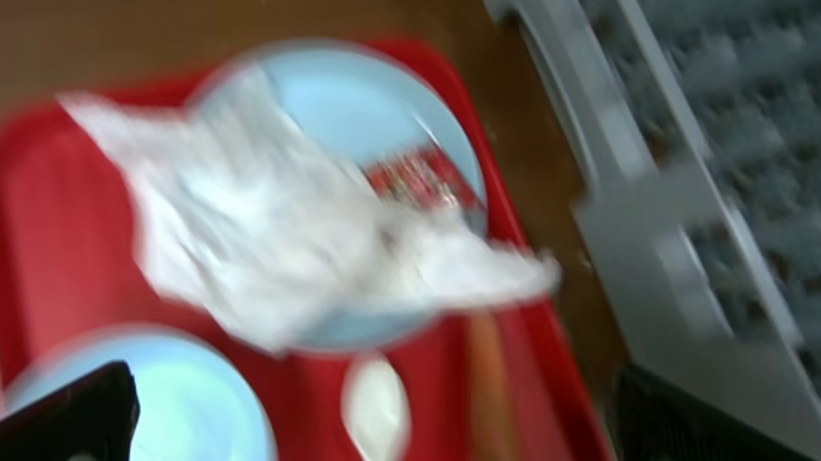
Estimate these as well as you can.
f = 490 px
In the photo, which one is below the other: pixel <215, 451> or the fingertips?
pixel <215, 451>
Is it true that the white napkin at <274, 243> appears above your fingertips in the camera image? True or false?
true
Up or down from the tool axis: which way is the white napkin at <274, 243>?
down
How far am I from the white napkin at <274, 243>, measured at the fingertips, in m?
0.165 m
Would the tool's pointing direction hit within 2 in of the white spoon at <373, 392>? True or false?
false
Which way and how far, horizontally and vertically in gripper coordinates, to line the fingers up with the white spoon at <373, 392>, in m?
0.001 m to the left; 0.133 m down
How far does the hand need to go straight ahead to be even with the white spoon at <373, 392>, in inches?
5.0 in
